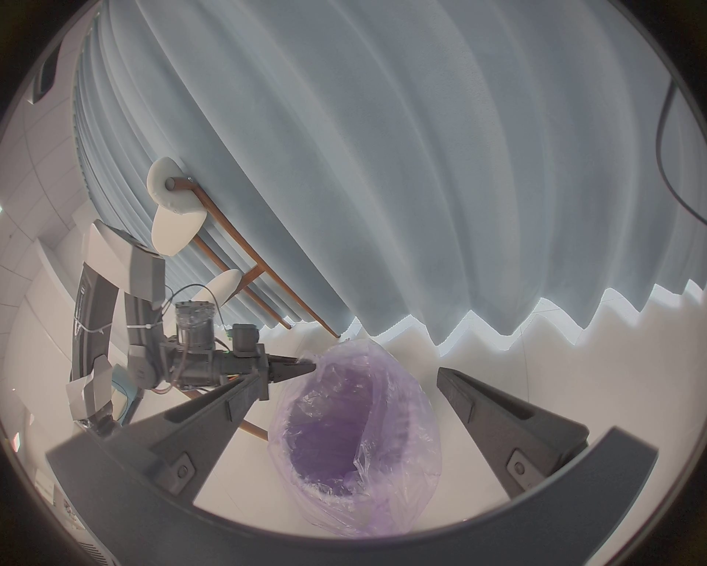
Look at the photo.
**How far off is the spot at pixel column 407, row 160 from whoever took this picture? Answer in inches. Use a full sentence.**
The z-distance from the camera to the spot at pixel column 407, row 160 is 9.8 inches.

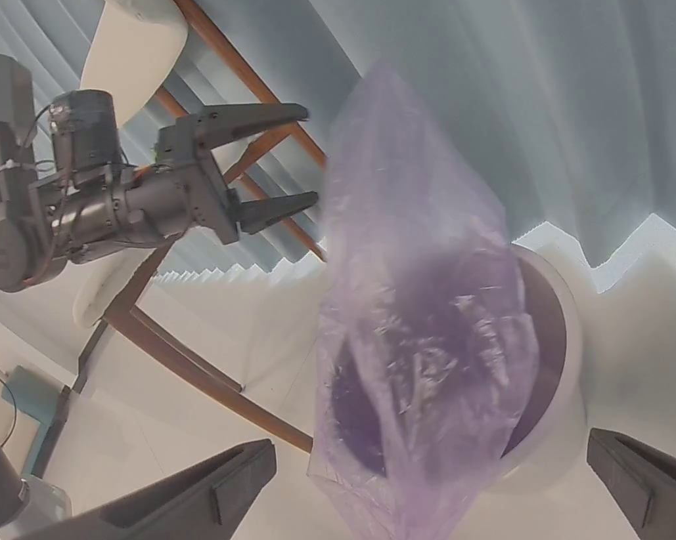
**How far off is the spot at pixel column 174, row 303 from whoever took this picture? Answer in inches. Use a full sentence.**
The z-distance from the camera to the spot at pixel column 174, row 303 is 68.3 inches.

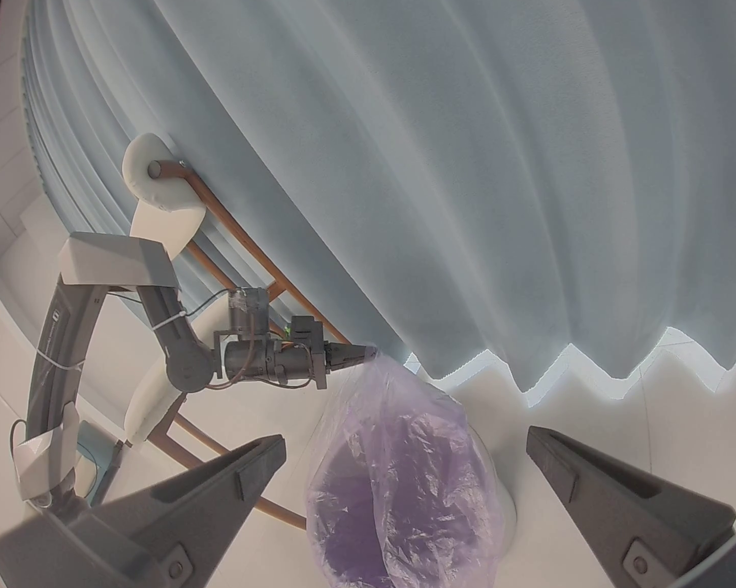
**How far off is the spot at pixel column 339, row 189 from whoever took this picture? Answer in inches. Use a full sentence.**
The z-distance from the camera to the spot at pixel column 339, row 189 is 14.9 inches.

